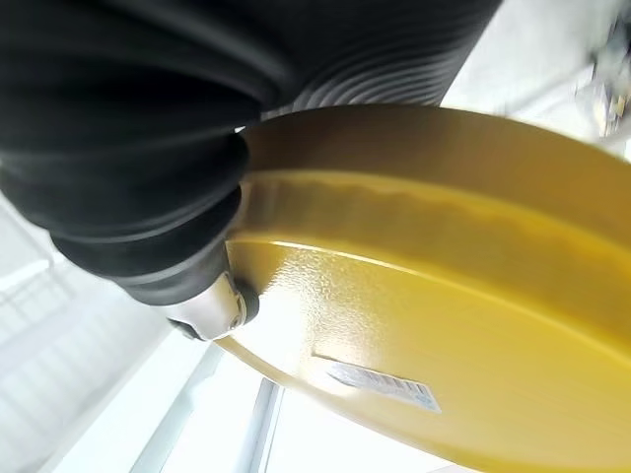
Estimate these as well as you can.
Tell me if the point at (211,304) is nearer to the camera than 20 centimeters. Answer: Yes.
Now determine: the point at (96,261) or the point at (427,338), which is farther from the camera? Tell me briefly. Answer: The point at (427,338), I'd say.
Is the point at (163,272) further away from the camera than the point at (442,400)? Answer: No.
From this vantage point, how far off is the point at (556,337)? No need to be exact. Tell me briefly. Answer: Roughly 6 centimeters.
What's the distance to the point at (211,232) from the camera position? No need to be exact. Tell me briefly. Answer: The point at (211,232) sits about 7 centimeters away.
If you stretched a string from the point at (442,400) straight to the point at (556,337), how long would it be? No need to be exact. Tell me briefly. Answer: I get 8 centimeters.
